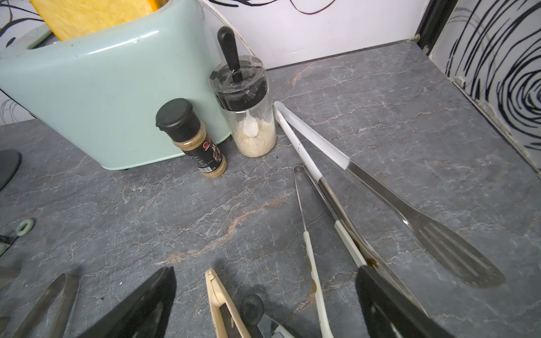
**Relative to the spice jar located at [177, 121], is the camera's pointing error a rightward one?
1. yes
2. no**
1

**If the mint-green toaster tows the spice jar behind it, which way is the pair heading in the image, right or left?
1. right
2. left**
2

